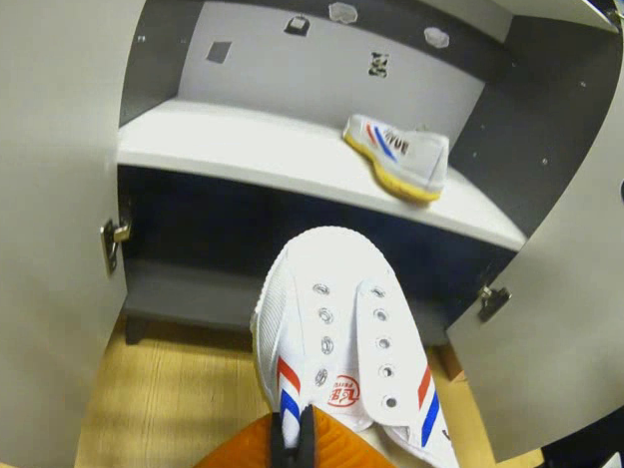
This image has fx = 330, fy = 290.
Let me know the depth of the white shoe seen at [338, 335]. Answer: 14.6cm
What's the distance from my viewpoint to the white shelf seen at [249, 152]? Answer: 28.4cm
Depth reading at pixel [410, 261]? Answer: 57.1cm
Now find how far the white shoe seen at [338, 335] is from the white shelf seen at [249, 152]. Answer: 21.1cm
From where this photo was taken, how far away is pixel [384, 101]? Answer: 42.2cm
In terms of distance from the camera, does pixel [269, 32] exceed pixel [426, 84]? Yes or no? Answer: no
